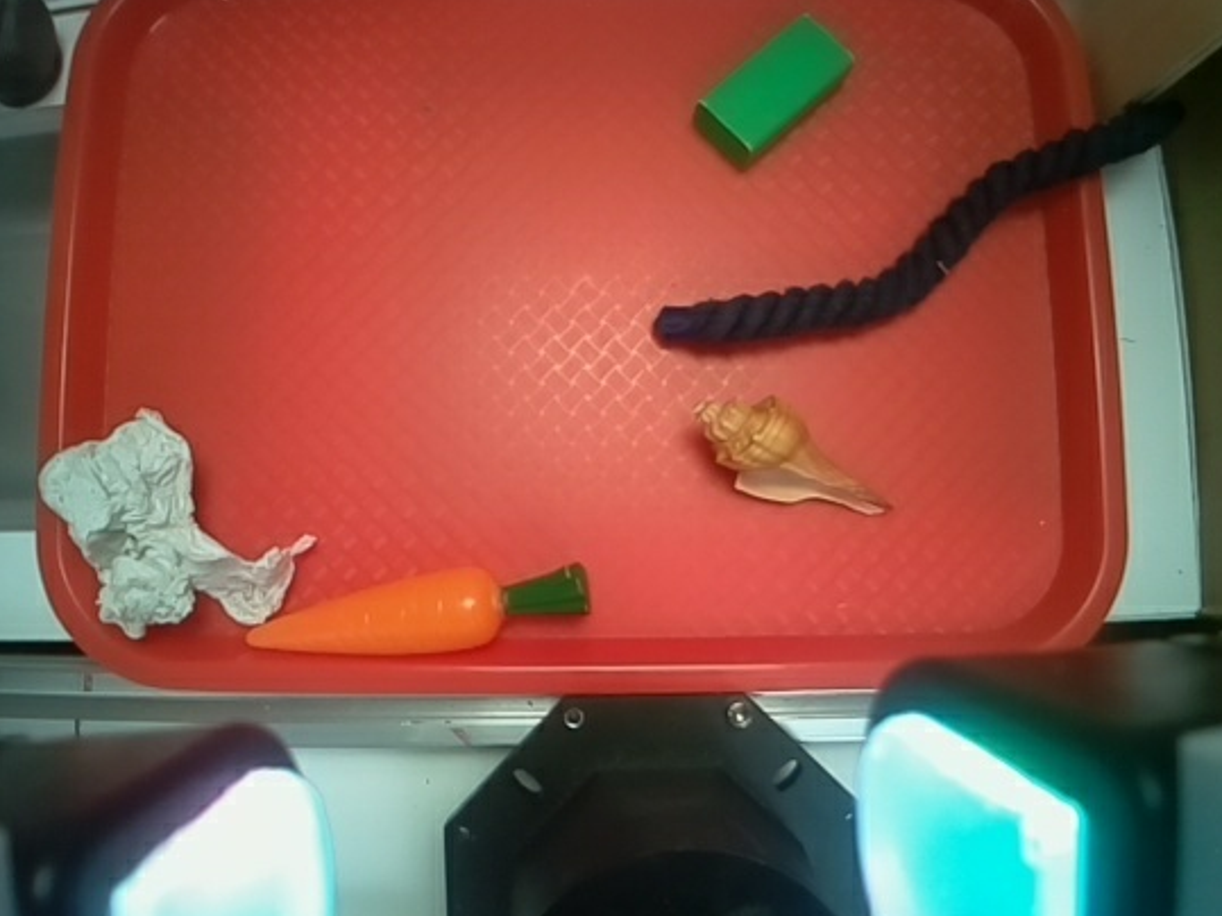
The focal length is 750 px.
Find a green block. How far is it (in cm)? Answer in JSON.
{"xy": [774, 89], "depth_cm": 28.2}
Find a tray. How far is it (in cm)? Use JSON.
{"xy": [103, 406], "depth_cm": 28.0}
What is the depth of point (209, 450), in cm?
28.1
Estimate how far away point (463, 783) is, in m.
0.280
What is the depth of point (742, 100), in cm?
28.2
